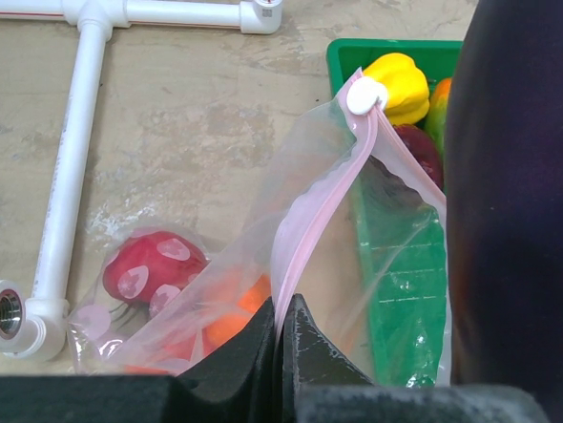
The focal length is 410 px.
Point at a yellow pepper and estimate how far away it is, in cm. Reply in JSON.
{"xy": [392, 71], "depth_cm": 41.1}
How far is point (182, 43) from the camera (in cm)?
47.9
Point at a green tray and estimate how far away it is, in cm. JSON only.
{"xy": [406, 306], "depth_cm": 38.2}
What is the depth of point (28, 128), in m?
0.42
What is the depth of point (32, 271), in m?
0.37
